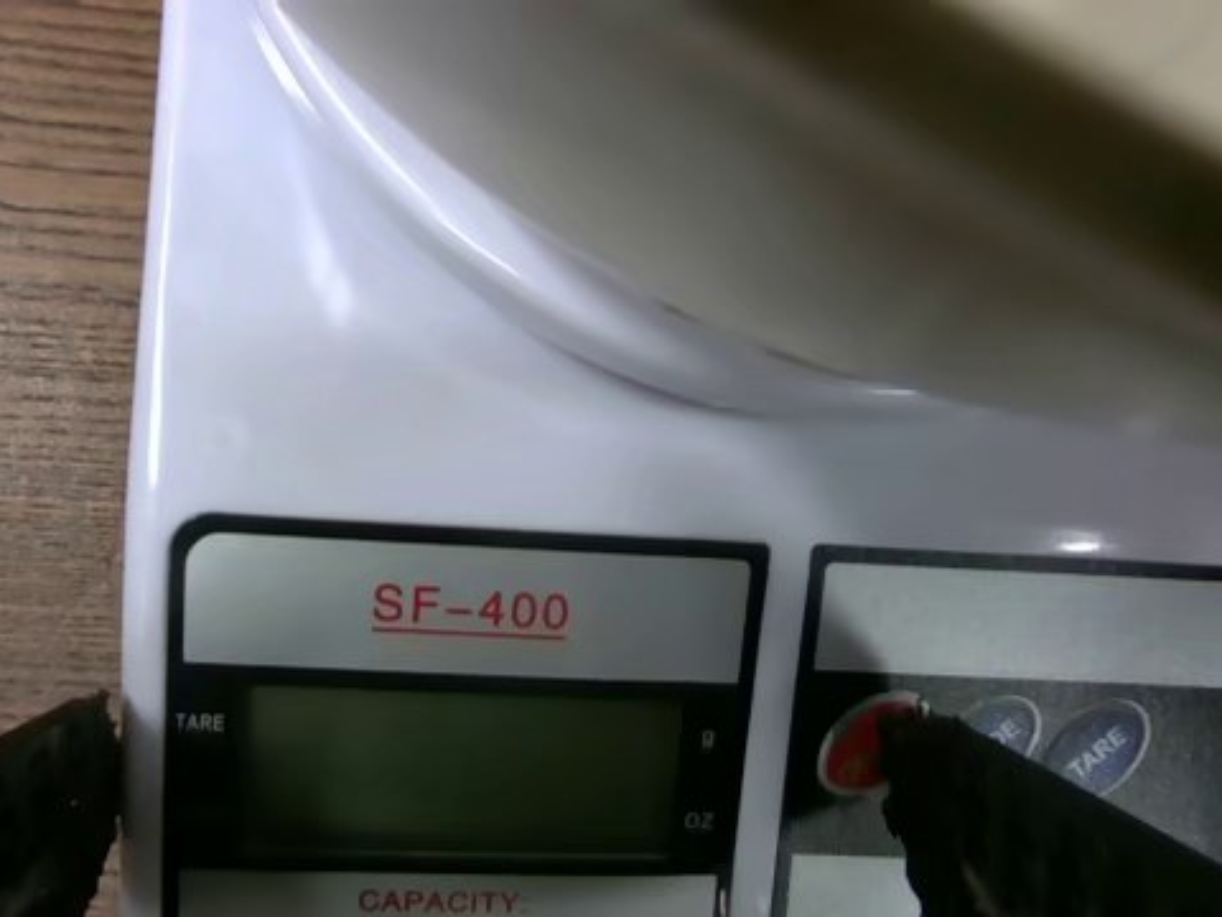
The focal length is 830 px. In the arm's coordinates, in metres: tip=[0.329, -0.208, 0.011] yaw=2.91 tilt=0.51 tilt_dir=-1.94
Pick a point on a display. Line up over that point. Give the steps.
Display: at (434, 778)
Going straight down, the gripper lands at: (514, 751)
Offset right in the image ≈ -0.010 m
Offset up in the image ≈ -0.003 m
Image right, in the arm's axes = (cos(yaw), sin(yaw)) = (cos(2.91), sin(2.91)) = (-0.973, 0.230)
Image up, in the arm's axes = (-sin(yaw), cos(yaw)) = (-0.230, -0.973)
Move = offset right × image right + offset up × image up = -0.010 × (-0.973, 0.230) + (-0.003) × (-0.230, -0.973) = (0.010, 0.001) m
New position = tip + move = (0.329, -0.208) + (0.010, 0.001) = (0.339, -0.207) m
Length of the move = √(0.010² + 0.001²) = 0.010 m
Lined up to begin with (within 0.02 m)? 0.010 < 0.02, so yes
